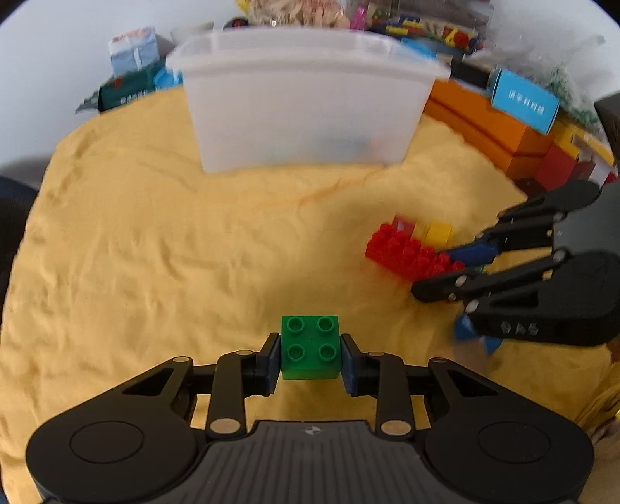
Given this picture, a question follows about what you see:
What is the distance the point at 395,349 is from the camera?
181mm

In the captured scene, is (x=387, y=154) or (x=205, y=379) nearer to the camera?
(x=205, y=379)

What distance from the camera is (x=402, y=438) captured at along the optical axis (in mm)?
55

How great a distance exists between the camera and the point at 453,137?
366 millimetres

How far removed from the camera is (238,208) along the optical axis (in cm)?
24.8

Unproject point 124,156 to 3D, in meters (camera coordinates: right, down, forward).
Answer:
(-0.235, -0.145, 0.289)

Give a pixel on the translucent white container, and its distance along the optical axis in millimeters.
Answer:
[306, 113], 248 millimeters

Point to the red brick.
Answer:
[407,254]

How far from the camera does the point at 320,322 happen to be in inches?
5.71

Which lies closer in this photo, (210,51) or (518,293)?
(518,293)

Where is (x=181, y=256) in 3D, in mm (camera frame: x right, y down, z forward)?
(-101, -12, 212)

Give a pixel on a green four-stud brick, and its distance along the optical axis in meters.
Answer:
(310, 347), 0.137 meters

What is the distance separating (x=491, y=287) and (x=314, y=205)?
170 millimetres

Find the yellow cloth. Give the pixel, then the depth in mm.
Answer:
(155, 252), 212 mm

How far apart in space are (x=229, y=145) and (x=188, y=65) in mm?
99

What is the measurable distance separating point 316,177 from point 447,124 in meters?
0.309

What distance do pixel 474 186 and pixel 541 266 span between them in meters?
0.236

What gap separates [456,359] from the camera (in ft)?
0.575

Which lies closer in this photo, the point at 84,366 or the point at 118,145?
the point at 84,366

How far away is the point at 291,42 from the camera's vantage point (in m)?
0.297

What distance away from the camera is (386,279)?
21.7 centimetres
